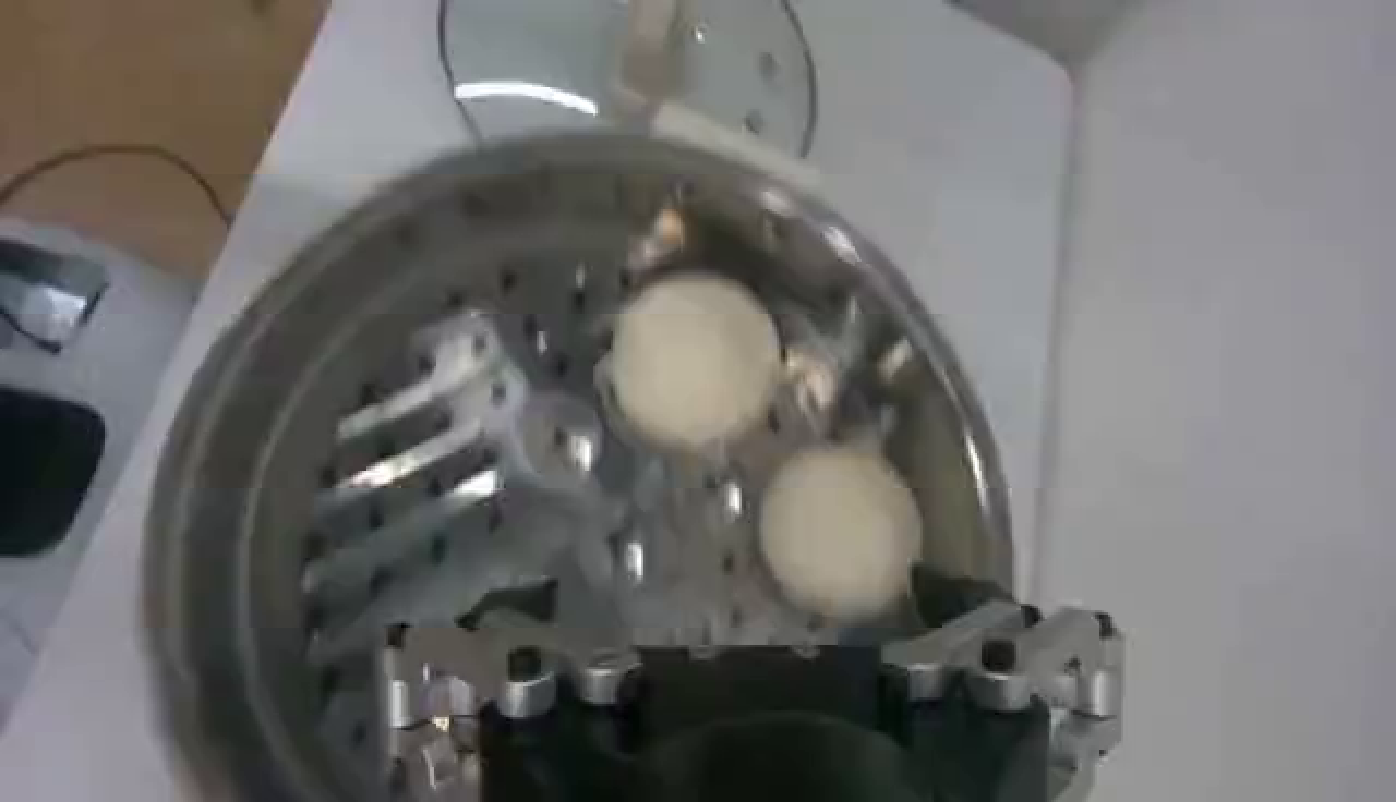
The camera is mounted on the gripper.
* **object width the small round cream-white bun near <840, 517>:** 0.067 m
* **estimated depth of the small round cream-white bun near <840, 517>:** 0.292 m
